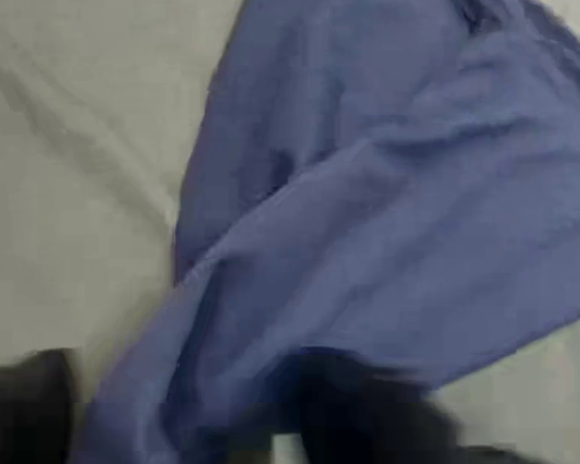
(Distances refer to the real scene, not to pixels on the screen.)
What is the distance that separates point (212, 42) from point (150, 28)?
32 mm

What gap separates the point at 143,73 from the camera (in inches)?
6.60

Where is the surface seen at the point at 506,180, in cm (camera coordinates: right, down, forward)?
(12.5, -2.4, 22.7)

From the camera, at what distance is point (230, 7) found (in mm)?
217

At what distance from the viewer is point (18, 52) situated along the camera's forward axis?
0.480 feet

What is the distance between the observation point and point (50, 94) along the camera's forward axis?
5.63 inches

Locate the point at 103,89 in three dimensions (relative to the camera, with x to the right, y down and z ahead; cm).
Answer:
(-7.5, -5.8, 15.5)

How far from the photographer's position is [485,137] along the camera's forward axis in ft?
0.78

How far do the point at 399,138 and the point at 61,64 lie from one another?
0.526 ft

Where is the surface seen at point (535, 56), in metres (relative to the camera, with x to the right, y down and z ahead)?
(0.220, -0.137, 0.317)

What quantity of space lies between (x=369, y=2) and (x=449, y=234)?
0.17m

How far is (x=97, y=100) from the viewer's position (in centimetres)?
15.1

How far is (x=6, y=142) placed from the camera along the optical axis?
127mm

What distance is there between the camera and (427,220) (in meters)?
0.20

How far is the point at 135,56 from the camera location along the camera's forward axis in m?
0.17
